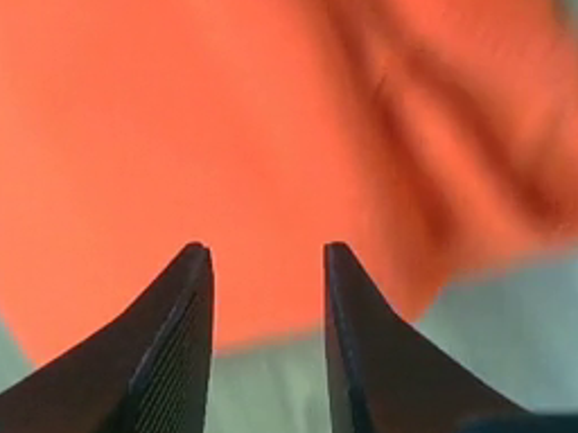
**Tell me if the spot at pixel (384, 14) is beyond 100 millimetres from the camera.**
Yes

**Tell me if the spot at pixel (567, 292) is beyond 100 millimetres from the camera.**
Yes

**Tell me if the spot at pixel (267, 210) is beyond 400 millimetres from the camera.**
No

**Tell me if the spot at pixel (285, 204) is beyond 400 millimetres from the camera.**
No

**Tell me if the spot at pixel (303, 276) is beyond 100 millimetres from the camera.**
Yes

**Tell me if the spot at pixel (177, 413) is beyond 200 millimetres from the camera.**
No

